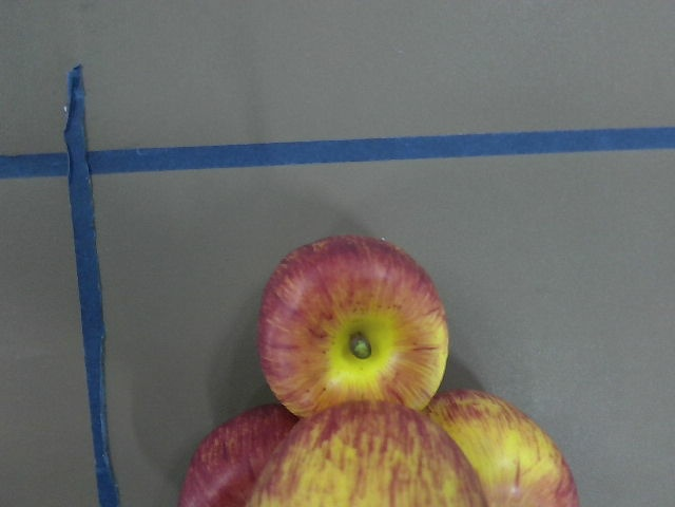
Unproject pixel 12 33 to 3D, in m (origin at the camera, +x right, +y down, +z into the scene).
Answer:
(-0.134, -0.092, 0.201)

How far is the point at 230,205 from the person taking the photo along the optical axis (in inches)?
8.30

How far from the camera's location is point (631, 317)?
22.6 cm

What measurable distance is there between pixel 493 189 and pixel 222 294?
12.8 centimetres

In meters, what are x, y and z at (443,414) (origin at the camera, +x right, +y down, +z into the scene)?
(0.039, 0.058, 0.182)

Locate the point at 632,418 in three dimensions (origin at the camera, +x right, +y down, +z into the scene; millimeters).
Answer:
(139, 76, 230)

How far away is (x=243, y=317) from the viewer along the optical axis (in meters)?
0.215

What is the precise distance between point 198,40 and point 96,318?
126 millimetres

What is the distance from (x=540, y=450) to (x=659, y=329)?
0.327 ft

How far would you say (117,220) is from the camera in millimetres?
209

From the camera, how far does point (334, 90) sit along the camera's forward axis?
0.210 metres

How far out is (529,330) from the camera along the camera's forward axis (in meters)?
0.224

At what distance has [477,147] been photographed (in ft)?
0.705

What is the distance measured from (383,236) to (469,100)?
0.070 m

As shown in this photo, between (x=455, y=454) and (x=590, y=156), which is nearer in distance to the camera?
(x=455, y=454)

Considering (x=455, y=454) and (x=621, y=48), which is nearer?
(x=455, y=454)

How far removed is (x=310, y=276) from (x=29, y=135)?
0.141 meters

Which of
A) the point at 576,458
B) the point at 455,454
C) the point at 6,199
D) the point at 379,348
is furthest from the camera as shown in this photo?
the point at 576,458

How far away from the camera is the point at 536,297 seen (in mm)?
222

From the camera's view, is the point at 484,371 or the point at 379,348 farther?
the point at 484,371

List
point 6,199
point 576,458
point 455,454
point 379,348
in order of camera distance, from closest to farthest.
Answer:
point 455,454 → point 379,348 → point 6,199 → point 576,458

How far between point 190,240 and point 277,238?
1.47 inches

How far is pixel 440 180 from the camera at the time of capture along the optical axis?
0.707ft
